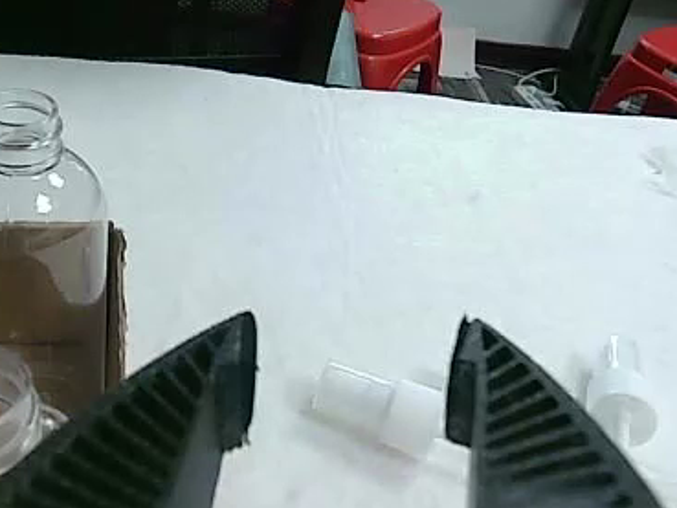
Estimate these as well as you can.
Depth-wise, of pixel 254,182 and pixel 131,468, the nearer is pixel 131,468.
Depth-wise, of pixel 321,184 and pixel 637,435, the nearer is pixel 637,435.
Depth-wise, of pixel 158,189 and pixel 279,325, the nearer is pixel 279,325.
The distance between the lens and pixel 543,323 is 386 millimetres.
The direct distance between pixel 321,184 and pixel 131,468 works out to 345 millimetres.
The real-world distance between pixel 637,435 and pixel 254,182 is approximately 215 millimetres.
